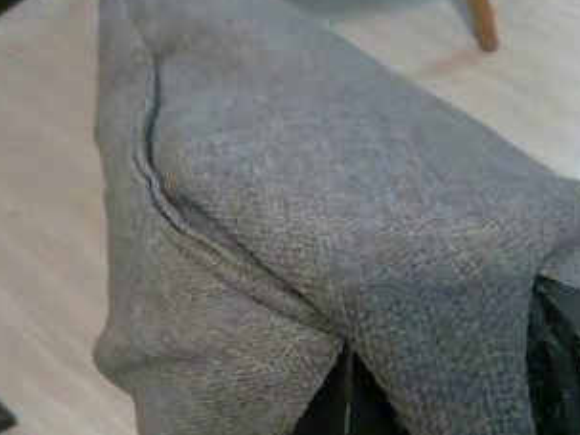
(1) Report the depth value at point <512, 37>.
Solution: 87.6 centimeters
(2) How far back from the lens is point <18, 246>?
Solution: 82.8 centimeters
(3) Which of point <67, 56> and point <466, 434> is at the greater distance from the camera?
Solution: point <67, 56>
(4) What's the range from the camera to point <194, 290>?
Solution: 11.4 centimeters
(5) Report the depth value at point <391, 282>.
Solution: 8.0 centimeters
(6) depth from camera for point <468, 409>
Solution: 6.7 centimeters
